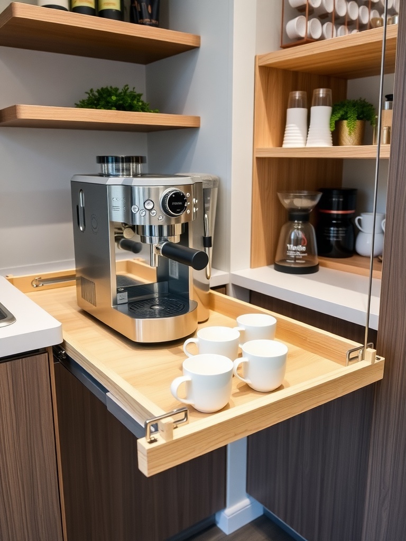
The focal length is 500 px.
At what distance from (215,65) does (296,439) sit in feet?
3.72

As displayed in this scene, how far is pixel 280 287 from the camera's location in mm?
1397

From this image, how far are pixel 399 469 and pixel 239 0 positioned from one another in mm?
1263

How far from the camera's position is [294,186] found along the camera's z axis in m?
1.66

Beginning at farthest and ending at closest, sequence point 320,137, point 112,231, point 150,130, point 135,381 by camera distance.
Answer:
point 150,130 > point 320,137 > point 112,231 > point 135,381

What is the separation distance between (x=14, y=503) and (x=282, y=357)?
0.66 metres

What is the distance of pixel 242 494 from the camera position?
175 centimetres

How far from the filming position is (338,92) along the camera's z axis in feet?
5.54

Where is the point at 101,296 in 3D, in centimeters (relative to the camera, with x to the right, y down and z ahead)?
(-25, 6, 122)

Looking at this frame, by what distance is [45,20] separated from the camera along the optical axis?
1.26 meters

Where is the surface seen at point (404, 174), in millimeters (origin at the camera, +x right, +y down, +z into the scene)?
(392, -188, 978)

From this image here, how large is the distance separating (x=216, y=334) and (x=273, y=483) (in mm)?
838

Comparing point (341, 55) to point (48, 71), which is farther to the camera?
point (48, 71)

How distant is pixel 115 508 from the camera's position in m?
1.46

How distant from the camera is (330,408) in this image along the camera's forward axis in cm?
136

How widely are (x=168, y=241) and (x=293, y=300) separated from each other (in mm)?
435

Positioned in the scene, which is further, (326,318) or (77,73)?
(77,73)

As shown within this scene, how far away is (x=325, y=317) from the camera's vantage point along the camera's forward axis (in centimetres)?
131

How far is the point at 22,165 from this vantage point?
1.60 meters

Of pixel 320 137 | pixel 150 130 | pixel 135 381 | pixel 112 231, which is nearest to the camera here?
pixel 135 381

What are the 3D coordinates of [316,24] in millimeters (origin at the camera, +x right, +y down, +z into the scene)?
(330, -713, 1455)

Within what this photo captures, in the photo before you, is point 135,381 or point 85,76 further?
point 85,76

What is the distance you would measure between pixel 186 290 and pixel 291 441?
615 mm
